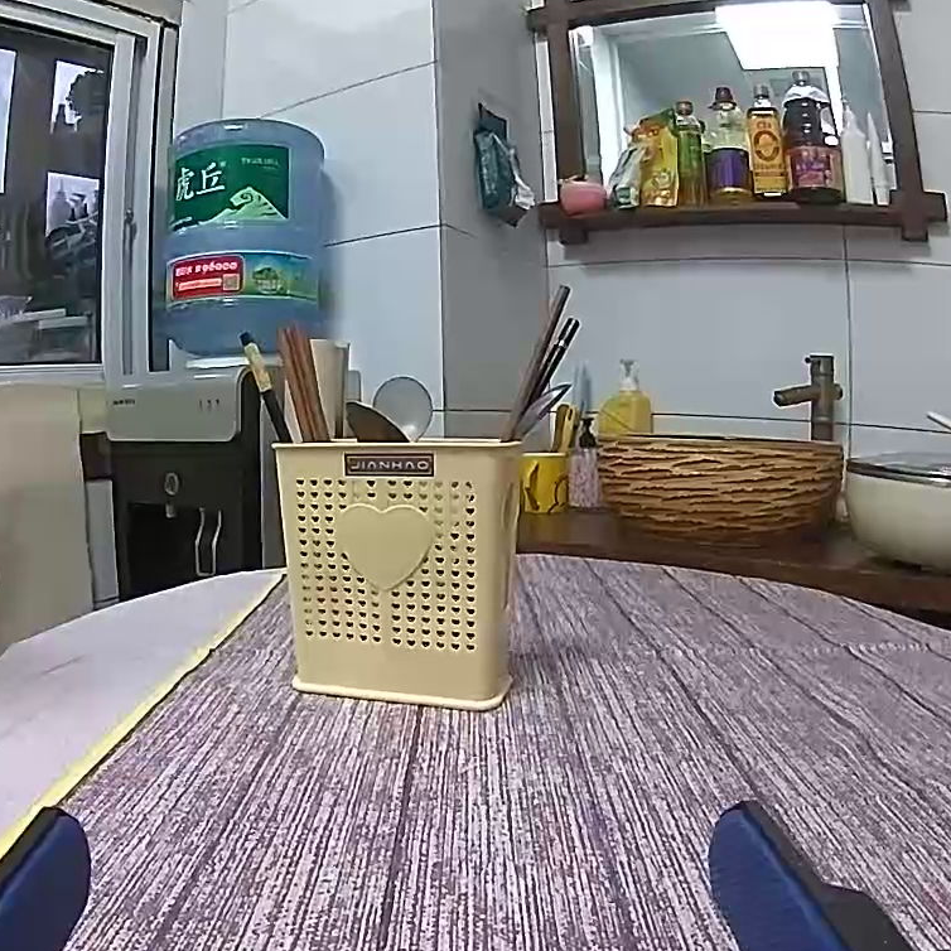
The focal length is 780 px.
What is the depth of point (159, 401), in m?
1.098
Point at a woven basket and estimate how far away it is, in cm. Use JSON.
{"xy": [681, 483], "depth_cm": 95.8}
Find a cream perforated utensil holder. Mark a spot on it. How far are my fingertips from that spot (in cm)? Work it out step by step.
Where the fingertips would meet: pixel (405, 803), depth ≈ 12.9 cm
Cream perforated utensil holder: pixel (400, 535), depth ≈ 43.5 cm
Forward = object depth - fingertip depth = 43.5 - 12.9 = 30.6 cm
Right of the fingertips ≈ -0.1 cm
Down from the fingertips ≈ -6.7 cm
Total distance = √(forward² + right² + down²) = √(30.6² + (-0.1)² + (-6.7)²) = 31.3 cm
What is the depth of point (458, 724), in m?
0.425
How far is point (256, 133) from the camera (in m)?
1.017
